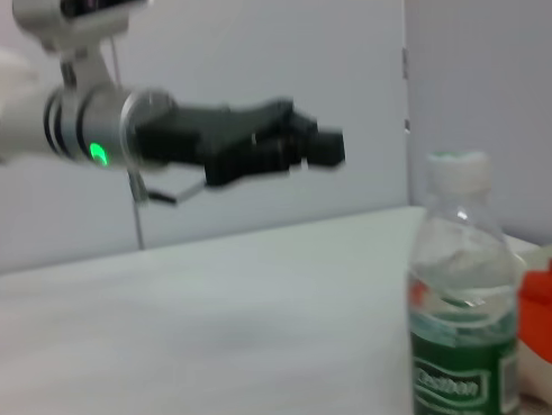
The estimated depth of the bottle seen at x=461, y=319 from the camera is 35.5 centimetres.
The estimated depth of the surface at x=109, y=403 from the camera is 49.3 centimetres.
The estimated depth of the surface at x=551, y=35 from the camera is 72.1 centimetres.
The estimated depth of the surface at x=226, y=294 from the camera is 69.7 centimetres.
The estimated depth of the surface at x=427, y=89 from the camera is 92.4 centimetres.
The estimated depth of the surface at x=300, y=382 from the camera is 49.9 centimetres.
